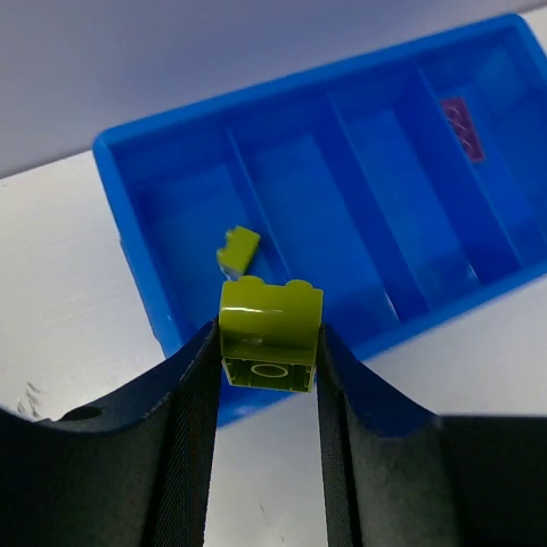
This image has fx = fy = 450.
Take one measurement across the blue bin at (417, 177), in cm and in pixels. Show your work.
True span ≈ 19.8 cm
Opposite edges: (331, 65), (409, 337)
Span in pixels = √((409 - 331)² + (337 - 65)²) = 283 px
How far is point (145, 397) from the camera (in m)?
0.084
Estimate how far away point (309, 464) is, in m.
0.337
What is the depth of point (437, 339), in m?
0.372
